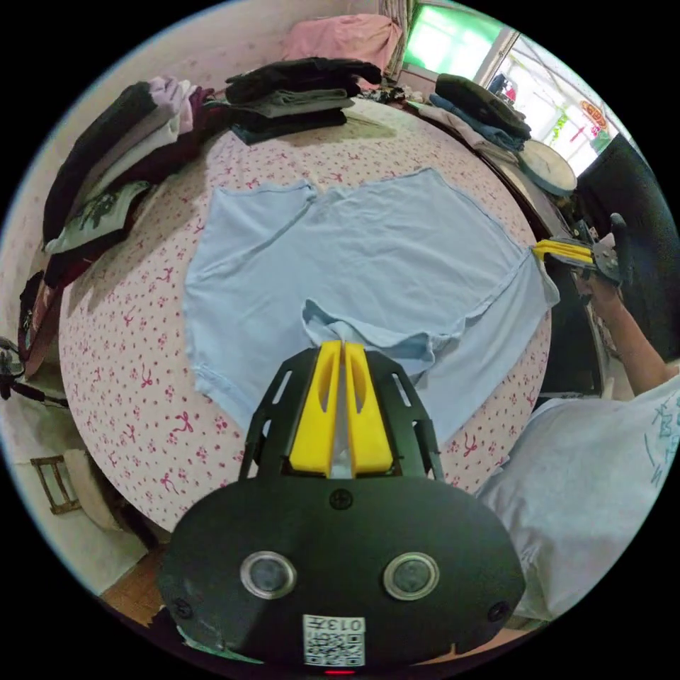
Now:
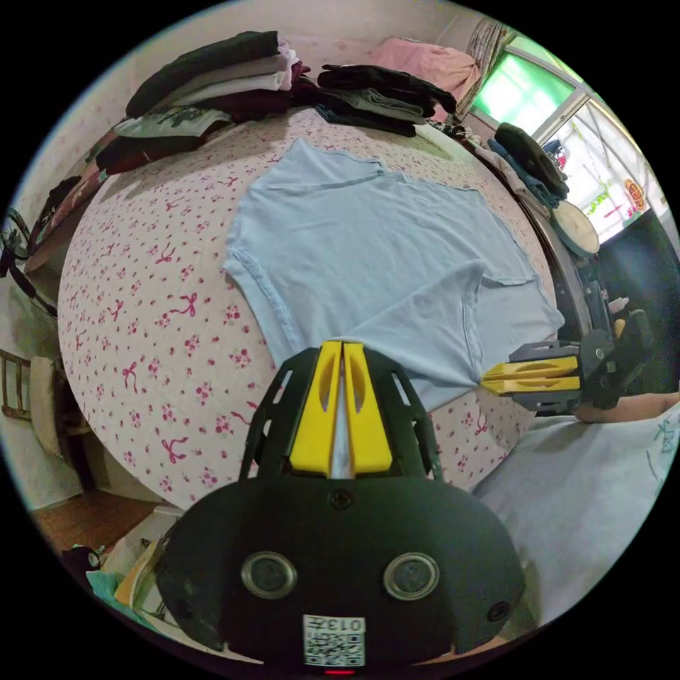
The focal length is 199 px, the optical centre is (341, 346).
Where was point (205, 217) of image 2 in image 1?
[160, 328]
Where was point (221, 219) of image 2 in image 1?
[175, 329]
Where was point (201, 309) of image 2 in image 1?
[196, 425]
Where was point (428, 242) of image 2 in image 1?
[382, 274]
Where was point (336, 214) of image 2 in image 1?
[275, 285]
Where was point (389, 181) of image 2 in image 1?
[323, 208]
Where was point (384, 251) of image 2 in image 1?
[334, 312]
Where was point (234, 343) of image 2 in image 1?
[232, 448]
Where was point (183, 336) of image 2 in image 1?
[192, 449]
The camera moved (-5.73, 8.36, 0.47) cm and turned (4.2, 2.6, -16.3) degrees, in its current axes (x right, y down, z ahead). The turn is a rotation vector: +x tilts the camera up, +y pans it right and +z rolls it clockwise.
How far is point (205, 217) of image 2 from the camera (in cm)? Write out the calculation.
Match in image 1: (160, 328)
Lens distortion: too large to triangulate
Depth by eye ≈ 17.6 cm
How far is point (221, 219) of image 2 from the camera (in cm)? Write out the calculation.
Match in image 1: (175, 329)
Lens distortion: too large to triangulate
Depth by eye ≈ 17.9 cm
